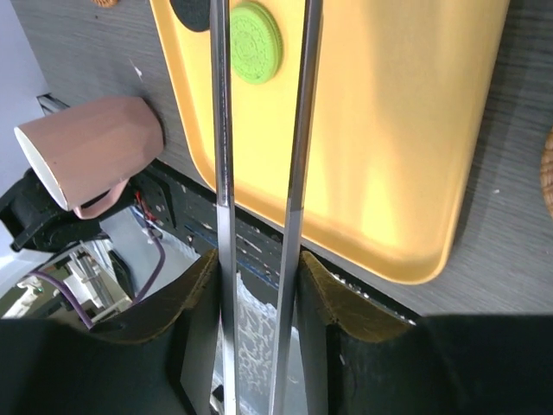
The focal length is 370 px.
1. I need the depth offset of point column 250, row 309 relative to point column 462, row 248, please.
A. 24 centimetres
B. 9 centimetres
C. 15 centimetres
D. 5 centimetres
A
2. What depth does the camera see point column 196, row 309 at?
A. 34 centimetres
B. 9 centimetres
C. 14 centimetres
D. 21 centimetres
B
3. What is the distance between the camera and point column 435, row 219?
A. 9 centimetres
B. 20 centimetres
B
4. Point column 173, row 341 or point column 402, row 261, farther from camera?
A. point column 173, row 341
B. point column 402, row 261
B
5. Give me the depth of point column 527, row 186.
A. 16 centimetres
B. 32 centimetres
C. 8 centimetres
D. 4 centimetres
A
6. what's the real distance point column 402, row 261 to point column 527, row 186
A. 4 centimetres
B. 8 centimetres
B
